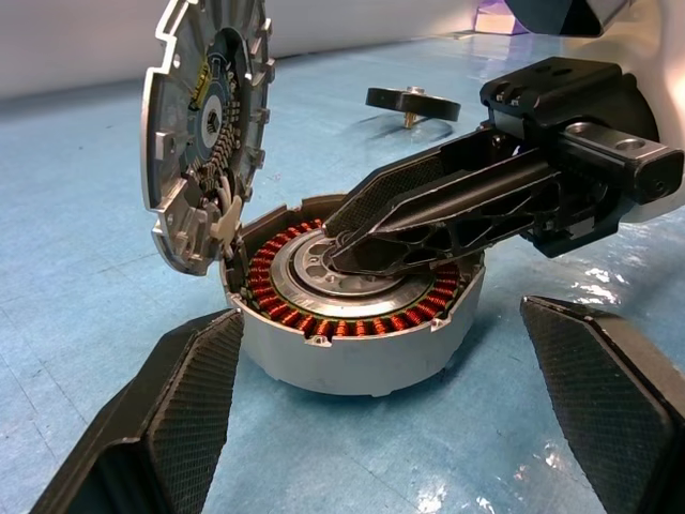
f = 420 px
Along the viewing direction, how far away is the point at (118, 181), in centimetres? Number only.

26.9

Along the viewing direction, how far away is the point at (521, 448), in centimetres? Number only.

12.2

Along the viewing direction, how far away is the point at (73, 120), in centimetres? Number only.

37.0

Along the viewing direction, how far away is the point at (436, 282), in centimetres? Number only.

13.9

